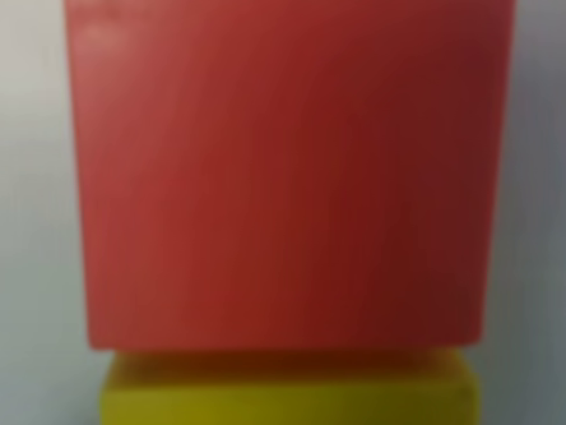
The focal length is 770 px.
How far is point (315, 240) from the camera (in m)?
0.086
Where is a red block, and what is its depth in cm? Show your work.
Pixel: (288, 124)
Edge pixels: (78, 157), (497, 157)
Size in the image = 497 - 78 = 419 px
True size: about 4.5 cm
Depth = focal length * true size / size in the image = 770 * 4.5 / 419 = 8.3 cm
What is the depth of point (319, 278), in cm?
8.7
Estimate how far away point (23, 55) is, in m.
0.118
